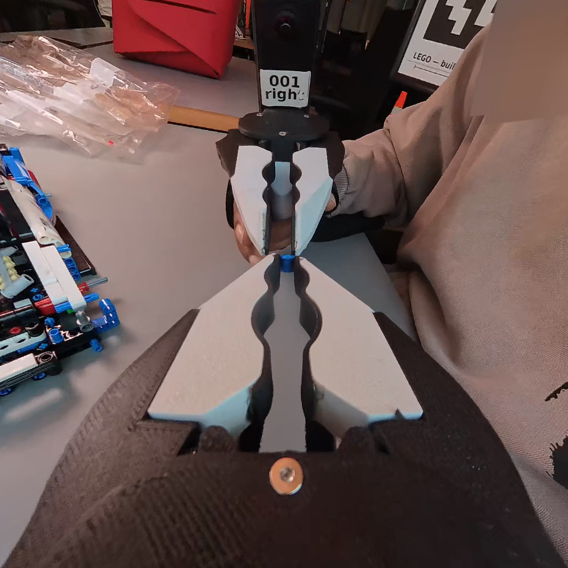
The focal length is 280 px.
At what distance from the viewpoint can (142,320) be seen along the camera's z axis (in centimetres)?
22.2

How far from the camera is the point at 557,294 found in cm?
17.6

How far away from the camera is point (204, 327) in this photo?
0.291ft

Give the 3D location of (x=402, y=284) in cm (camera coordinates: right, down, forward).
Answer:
(14.2, 0.0, 33.1)

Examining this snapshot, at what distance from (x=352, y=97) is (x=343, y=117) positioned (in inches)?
9.08

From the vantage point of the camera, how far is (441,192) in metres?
0.312

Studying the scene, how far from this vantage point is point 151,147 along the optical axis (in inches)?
18.63

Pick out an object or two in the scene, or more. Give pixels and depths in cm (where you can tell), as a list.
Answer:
- small blue Lego connector (286, 263)
- partly built Lego car (28, 294): 19.1 cm
- red box (175, 14): 72.0 cm

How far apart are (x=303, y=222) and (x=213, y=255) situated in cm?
16.1

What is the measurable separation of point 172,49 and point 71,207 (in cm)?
72.1

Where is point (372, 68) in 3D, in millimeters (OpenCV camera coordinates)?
(343, -839, 1083)

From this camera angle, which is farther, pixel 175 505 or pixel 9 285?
pixel 9 285

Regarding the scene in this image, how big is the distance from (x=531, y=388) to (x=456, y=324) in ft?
0.204

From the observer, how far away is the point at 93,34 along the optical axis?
1.034m

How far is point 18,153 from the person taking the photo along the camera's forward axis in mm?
289

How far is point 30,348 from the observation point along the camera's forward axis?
176 mm

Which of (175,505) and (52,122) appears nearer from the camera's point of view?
(175,505)
